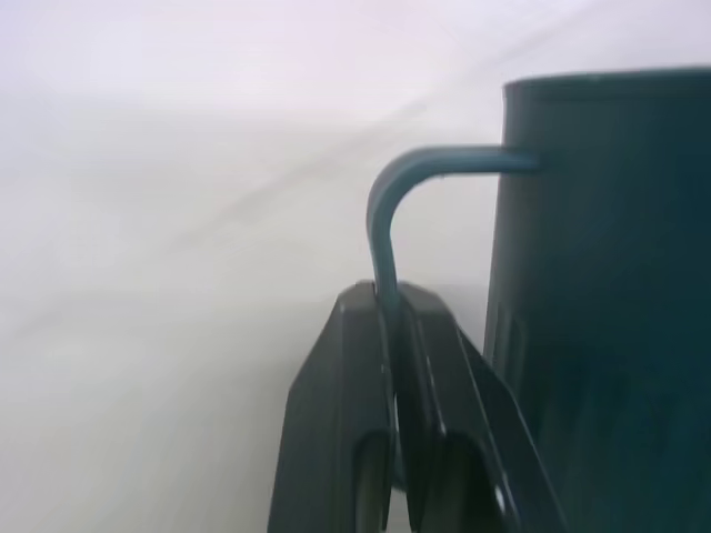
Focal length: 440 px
1. Tell me the distance from the viewpoint to the surface at (460, 369). Measure in centimetres. No need to be exact.
7
2. Depth estimate for the surface at (447, 320), please. Measure in centimetres. No need to be exact.
7
3. Distance between the surface at (412, 169) and the surface at (447, 320) please
Measure in centimetres. No need to be exact.
3
4. distance camera the surface at (369, 363)
Measure in centimetres. No need to be exact.
6
5. Give me the range from the camera to the surface at (412, 169). Measure in centimetres. No need to be exact.
8
6. Quick one: depth of the surface at (371, 237) (centimetres)? No need to be exact.
8
